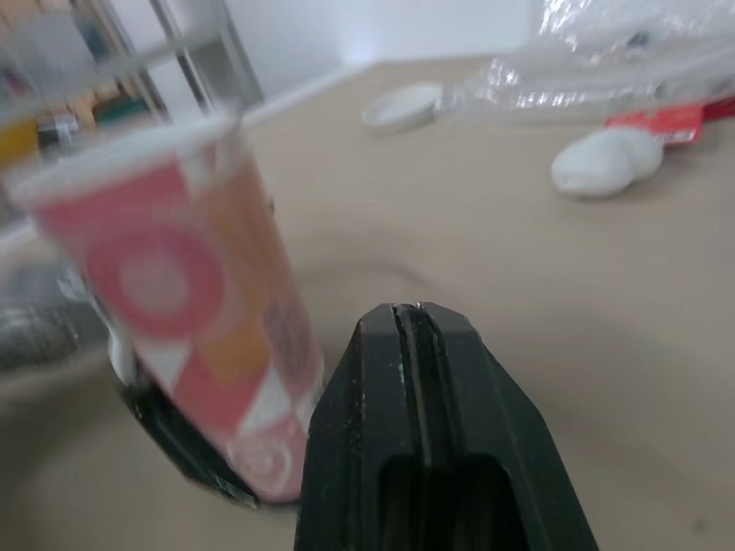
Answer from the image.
- Is the spot at pixel x=265, y=467 out past 300 mm from the camera?
- No.
- the depth at the spot at pixel x=422, y=122, in millimetres?
- 560 mm.
- distance camera the spot at pixel x=196, y=361
Report lengths in millimetres.
- 150 mm.
- Calculate the distance from the spot at pixel x=422, y=122 to the spot at pixel x=142, y=265. Report lengths in millimetres.
- 490 mm.
- What's the straight distance from the spot at pixel x=477, y=343 over to the spot at pixel x=196, y=361, in millimetres?
- 109 mm.
- farther from camera: the spot at pixel x=142, y=265 than the spot at pixel x=477, y=343?
- Yes.
- Please tell me the depth of the spot at pixel x=286, y=410 as seen from the camera. Report lengths in millimetres.
- 174 mm.
